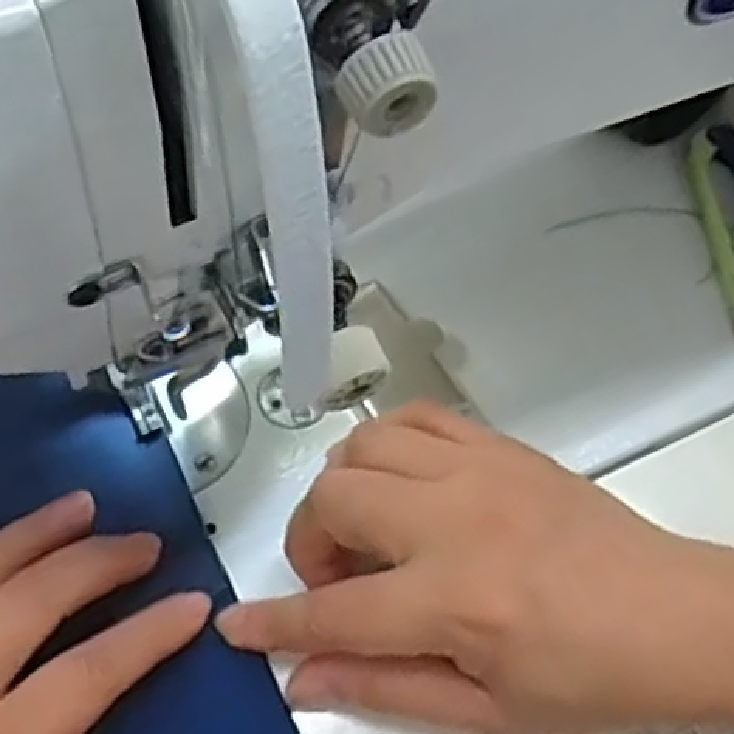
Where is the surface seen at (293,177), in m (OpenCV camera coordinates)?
(-0.011, -0.028, 0.152)

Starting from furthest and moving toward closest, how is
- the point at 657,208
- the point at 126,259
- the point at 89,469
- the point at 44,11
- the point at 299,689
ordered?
the point at 657,208 > the point at 89,469 > the point at 299,689 > the point at 126,259 > the point at 44,11

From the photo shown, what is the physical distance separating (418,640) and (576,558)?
1.95 inches

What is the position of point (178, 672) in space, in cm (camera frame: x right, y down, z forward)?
(-5.9, 9.5, 31.5)

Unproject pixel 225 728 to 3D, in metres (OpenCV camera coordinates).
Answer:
(-0.043, 0.110, 0.307)

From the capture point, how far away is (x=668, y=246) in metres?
0.416

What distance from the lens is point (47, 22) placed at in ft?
0.515

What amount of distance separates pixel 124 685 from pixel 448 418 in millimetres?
125

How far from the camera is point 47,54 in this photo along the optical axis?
160 mm

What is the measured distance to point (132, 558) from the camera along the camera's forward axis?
0.317 m

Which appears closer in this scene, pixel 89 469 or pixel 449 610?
pixel 449 610

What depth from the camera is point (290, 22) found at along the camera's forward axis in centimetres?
13.7

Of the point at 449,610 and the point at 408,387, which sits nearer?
the point at 449,610

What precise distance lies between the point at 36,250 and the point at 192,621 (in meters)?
0.157

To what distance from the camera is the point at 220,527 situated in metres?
0.344

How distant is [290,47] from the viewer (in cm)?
13.8

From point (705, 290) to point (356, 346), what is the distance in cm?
22.2

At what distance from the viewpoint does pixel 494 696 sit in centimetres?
29.1

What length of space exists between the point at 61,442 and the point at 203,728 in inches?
4.26

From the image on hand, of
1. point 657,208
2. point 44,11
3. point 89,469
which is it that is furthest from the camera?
point 657,208

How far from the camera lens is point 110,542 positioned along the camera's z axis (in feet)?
1.042

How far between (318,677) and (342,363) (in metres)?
0.123

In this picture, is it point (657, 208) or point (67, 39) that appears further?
point (657, 208)
